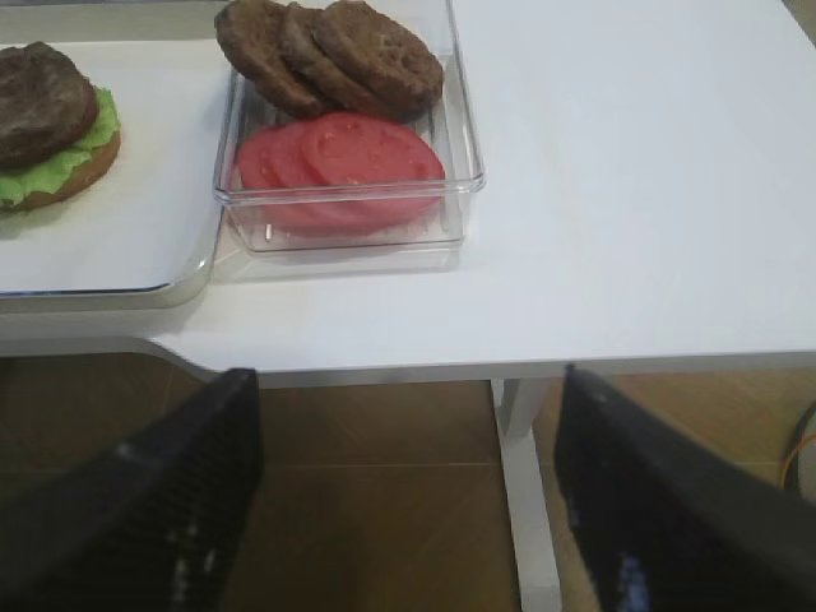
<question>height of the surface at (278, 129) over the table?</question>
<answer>0.028 metres</answer>
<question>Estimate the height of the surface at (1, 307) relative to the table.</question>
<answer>0.019 metres</answer>
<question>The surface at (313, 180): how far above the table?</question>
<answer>0.034 metres</answer>
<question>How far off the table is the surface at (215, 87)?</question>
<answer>0.000 metres</answer>
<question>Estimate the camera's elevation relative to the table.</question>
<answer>0.264 metres</answer>
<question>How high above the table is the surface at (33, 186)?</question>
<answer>0.023 metres</answer>
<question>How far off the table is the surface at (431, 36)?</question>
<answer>0.019 metres</answer>
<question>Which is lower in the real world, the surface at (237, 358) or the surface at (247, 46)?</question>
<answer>the surface at (237, 358)</answer>
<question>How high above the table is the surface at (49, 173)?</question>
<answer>0.023 metres</answer>
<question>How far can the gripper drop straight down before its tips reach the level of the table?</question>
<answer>0.150 metres</answer>
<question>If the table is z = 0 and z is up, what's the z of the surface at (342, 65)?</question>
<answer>0.051 metres</answer>
